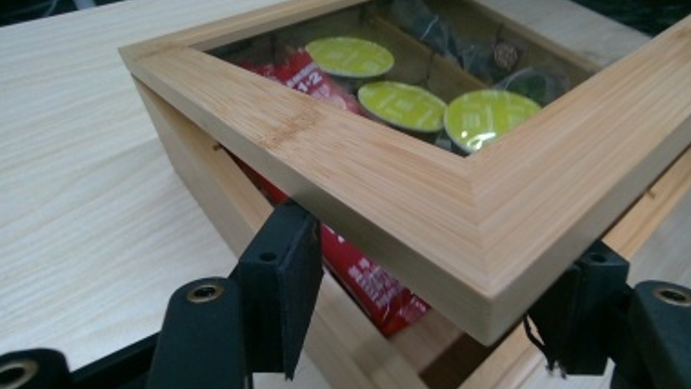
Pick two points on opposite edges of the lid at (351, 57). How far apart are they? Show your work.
Actual size ≈ 4.6 cm
Opposite edges: (313, 57), (391, 57)
Apparent size = 391 − 313 = 78 px
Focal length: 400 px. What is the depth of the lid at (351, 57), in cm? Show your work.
Depth = focal length × actual size ÷ apparent size = 400 × 4.6 ÷ 78 = 23.6 cm
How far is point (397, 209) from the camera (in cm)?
7.2
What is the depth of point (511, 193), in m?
0.072
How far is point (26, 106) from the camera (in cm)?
29.2
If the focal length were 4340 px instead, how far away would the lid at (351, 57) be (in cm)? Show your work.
Depth = focal length × actual size ÷ apparent size = 4340 × 4.6 ÷ 78 = 255.9 cm
